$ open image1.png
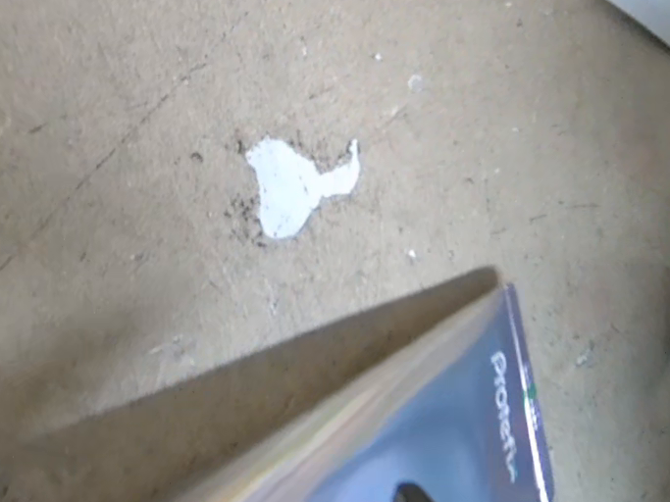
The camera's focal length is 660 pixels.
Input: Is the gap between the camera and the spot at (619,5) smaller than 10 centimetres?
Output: no
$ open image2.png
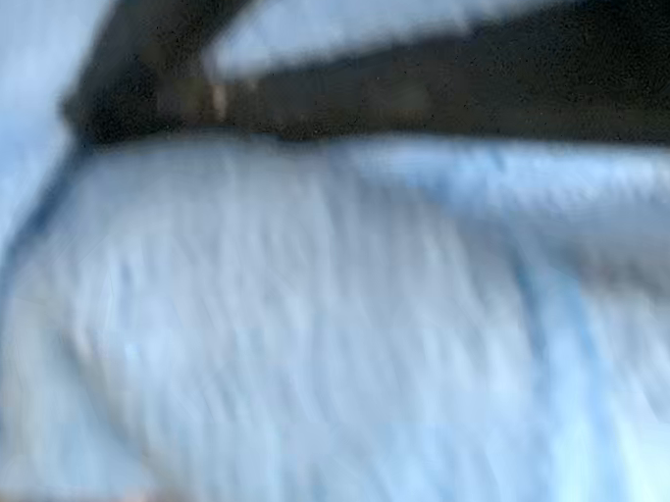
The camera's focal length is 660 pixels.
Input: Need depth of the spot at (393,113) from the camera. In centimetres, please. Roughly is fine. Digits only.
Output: 7
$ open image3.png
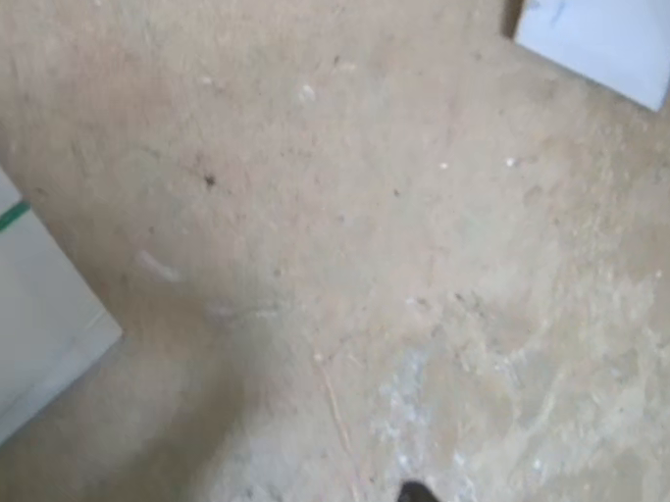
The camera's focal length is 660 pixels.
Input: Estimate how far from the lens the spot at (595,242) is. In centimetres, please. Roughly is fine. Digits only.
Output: 17
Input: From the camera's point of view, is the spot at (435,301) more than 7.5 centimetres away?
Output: yes
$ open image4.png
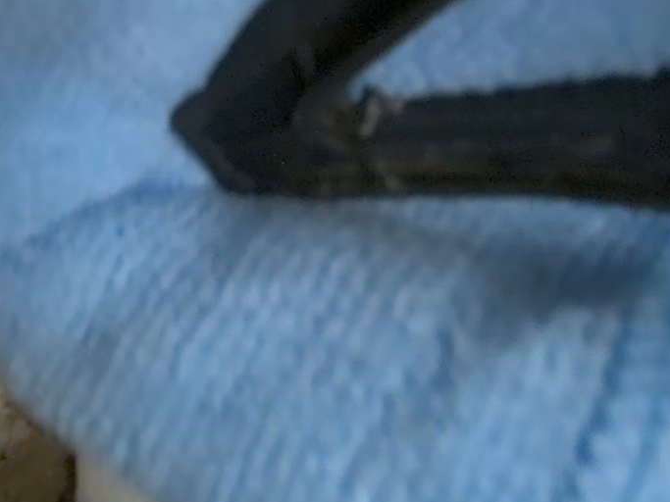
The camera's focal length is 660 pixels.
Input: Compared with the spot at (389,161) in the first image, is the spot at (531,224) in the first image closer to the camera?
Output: no
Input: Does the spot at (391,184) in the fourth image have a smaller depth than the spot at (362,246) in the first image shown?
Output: yes
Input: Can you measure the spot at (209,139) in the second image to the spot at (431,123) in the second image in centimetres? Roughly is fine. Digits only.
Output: 2
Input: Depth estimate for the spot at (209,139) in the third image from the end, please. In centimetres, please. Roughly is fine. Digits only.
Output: 7
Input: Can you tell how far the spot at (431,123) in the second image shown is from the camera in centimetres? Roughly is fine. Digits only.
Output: 7
